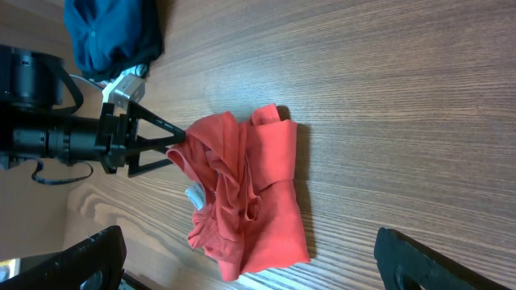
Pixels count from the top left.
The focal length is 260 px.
Determine the left-right offset of the red fabric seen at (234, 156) from the fingertips.
left 31 mm
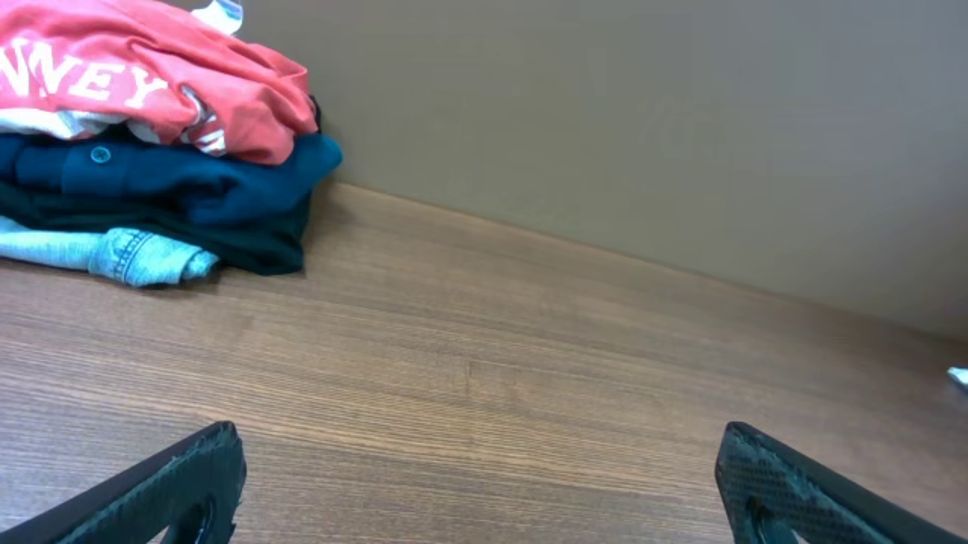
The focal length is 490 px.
Determine the left-right offset of the red fabric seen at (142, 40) from the fingertips.
left 246 mm
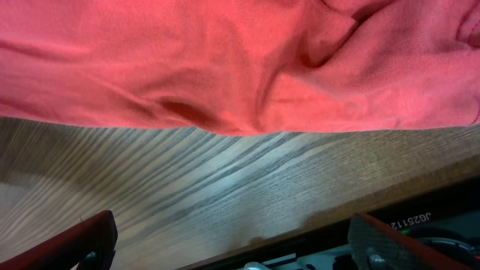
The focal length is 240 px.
Determine the left-right offset of the red fabric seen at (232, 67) from the fingertips.
left 4 mm
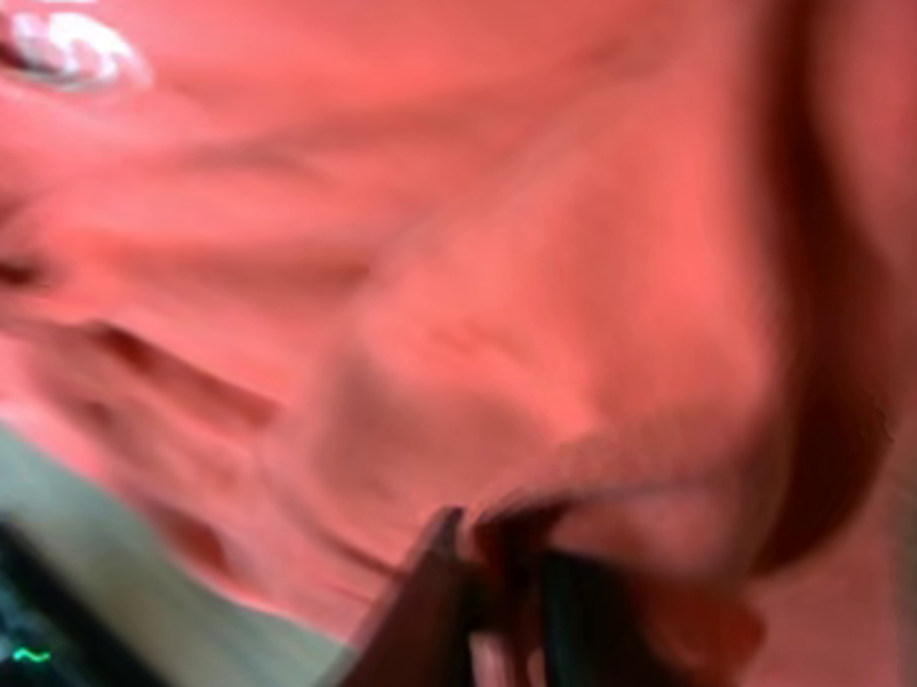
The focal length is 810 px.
Determine the left-right offset of the red fabric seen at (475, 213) from the fingertips.
left 9 mm
